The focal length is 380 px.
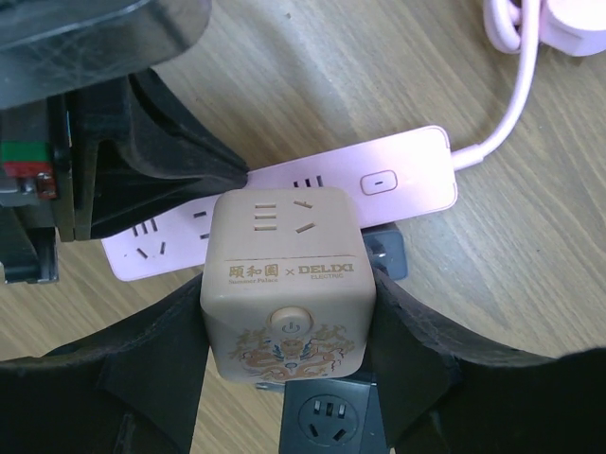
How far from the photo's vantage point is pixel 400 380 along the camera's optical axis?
0.316 ft

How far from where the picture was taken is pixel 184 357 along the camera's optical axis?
10.8 cm

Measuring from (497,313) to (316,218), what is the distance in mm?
155

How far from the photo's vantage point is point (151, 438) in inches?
3.39

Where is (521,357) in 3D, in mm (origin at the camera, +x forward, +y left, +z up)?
(65, -38, -22)

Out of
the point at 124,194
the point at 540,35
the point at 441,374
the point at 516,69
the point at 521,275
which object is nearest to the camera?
the point at 441,374

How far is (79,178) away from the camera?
10.1 cm

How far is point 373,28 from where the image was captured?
0.202 meters

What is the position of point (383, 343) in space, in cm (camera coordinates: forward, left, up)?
(11.5, -2.4, -3.5)

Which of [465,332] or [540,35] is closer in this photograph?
[465,332]

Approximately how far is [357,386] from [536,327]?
0.123 metres

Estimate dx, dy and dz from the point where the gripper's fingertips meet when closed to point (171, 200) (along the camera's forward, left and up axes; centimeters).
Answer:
(2.9, 5.8, 3.3)

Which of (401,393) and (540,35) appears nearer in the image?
(401,393)

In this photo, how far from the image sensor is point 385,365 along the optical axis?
0.113 meters

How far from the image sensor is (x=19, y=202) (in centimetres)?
8.3

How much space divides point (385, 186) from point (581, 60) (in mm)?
123

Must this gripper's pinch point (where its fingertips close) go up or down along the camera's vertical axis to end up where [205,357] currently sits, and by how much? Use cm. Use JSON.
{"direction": "down", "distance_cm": 2.6}

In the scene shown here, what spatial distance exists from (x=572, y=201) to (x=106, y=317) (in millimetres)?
306

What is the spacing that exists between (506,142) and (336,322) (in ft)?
0.503

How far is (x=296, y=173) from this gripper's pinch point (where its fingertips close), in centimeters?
7.0

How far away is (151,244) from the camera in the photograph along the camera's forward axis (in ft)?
0.705

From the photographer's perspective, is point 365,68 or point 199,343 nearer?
point 199,343

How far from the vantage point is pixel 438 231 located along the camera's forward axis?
22.1 cm

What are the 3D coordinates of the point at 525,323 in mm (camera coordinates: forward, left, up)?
(226, -135, -57)

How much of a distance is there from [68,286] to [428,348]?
0.876ft

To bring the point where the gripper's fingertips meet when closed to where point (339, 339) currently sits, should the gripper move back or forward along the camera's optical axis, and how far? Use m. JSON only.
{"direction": "back", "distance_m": 0.020}

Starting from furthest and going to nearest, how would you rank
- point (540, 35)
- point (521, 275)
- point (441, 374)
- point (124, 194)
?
1. point (521, 275)
2. point (540, 35)
3. point (124, 194)
4. point (441, 374)
